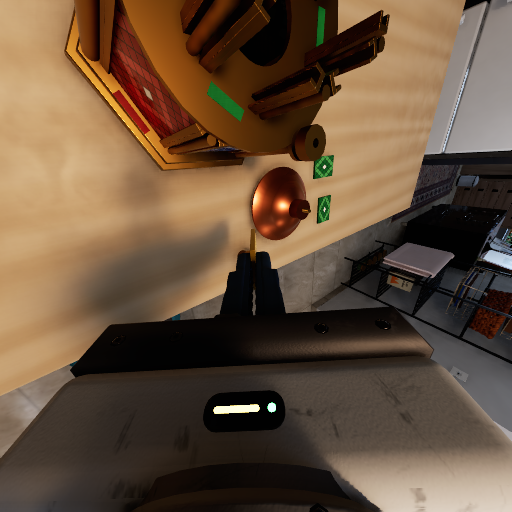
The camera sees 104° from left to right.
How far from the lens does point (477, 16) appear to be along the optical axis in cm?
89.5

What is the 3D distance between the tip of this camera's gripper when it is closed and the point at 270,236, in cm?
16.3

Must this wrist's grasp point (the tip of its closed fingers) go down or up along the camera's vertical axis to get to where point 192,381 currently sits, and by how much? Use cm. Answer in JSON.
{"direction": "down", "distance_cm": 2.9}

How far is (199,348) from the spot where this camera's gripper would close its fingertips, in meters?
0.104

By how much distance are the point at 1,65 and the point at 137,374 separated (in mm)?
231

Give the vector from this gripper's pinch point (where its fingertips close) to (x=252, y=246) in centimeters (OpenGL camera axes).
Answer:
(-0.1, 1.3, 1.2)

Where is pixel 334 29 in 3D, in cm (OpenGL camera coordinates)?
(5.8, 16.7, -14.6)

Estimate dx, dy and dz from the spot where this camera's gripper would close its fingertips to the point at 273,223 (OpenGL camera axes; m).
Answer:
(0.028, 0.054, -0.134)

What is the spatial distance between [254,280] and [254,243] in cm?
2.9

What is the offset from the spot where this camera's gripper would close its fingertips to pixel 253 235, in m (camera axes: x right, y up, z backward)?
(-0.001, 0.024, -0.010)

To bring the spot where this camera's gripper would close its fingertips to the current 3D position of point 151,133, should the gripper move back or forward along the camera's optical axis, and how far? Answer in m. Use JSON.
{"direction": "forward", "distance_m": 0.019}

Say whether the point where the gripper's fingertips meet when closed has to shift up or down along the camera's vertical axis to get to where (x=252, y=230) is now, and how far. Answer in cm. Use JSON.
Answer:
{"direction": "up", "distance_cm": 2.9}

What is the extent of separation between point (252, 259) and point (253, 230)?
0.046 metres

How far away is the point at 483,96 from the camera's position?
0.949 meters

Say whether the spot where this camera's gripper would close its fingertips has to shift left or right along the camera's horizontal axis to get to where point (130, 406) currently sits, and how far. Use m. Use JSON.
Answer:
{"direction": "left", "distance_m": 0.030}

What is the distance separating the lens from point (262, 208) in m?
0.288

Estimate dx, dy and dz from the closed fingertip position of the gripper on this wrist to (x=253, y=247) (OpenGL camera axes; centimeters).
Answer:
(-0.1, 1.2, 1.3)

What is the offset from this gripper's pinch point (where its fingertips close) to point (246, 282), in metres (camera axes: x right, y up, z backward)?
(-0.004, -0.010, 0.043)

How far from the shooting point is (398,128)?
0.465 metres

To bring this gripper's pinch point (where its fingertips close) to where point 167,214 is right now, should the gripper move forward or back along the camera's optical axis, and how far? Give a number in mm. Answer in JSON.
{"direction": "forward", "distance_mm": 66}
